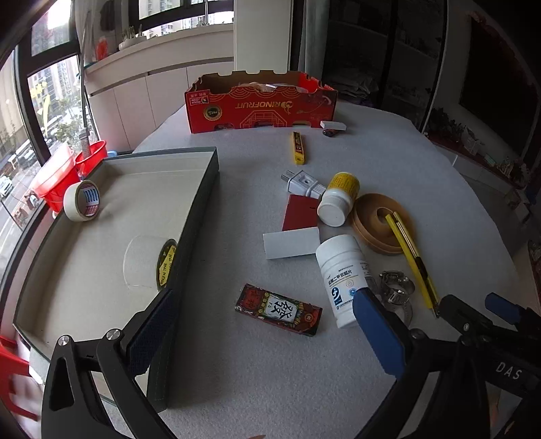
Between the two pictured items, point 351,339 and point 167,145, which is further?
point 167,145

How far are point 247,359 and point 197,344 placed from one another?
4.0 centimetres

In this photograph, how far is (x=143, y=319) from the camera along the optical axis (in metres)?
0.07

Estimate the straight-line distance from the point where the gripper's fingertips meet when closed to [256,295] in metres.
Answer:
0.03

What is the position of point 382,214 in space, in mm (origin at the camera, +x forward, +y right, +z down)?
(214, 137, -19)

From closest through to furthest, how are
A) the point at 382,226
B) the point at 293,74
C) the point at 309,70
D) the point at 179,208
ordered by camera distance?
the point at 382,226
the point at 179,208
the point at 293,74
the point at 309,70

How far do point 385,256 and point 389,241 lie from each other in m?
0.02

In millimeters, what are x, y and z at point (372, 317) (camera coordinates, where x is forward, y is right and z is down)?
(81, 50, 40)

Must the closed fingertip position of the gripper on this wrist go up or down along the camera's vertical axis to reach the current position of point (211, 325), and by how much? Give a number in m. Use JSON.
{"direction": "down", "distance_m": 0.040}

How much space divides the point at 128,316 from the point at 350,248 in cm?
19.5

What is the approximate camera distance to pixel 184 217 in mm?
212

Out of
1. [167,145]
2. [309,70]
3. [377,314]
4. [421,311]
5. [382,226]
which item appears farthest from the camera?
[309,70]

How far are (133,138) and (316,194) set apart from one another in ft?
5.03

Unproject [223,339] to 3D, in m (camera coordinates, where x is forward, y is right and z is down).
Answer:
(0.141, -0.032, 0.083)

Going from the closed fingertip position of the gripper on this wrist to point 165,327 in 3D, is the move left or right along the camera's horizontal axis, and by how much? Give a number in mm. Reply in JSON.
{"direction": "left", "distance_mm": 48}

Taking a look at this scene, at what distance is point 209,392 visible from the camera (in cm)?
11.2

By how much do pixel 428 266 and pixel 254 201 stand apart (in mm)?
219

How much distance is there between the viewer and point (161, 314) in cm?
8.3

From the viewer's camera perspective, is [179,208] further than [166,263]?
Yes

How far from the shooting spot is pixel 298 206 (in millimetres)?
218

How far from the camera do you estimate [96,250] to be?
17.8cm

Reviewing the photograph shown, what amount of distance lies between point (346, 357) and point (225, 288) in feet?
0.38

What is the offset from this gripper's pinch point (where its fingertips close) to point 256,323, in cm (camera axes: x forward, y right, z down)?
(2.0, -0.7, 3.8)

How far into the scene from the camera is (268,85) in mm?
379

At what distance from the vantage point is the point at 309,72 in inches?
27.69

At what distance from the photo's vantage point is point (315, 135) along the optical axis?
35.9 centimetres

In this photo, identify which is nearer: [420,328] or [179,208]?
[420,328]
